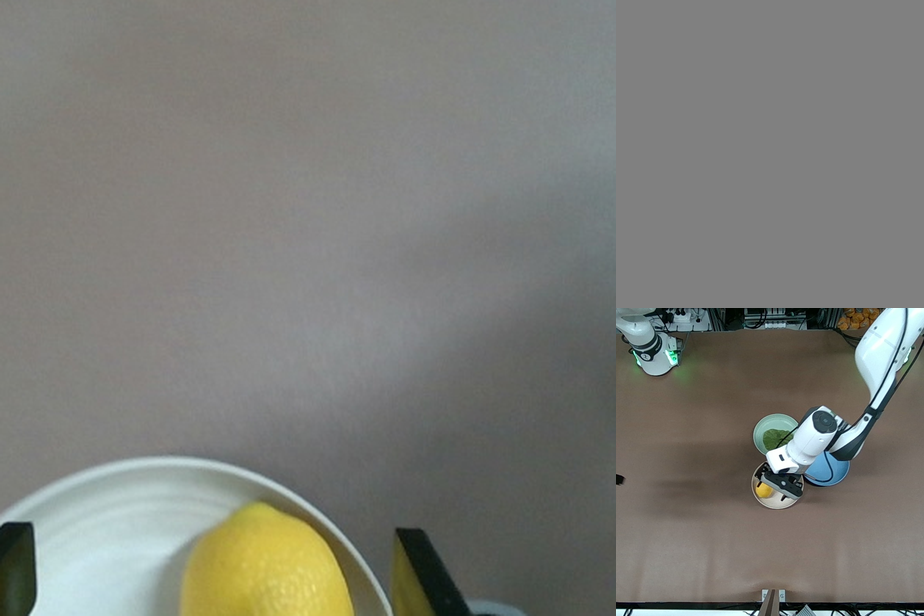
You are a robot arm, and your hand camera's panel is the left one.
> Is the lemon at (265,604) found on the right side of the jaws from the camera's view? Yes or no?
Yes.
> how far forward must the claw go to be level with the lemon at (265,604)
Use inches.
1.5 inches.
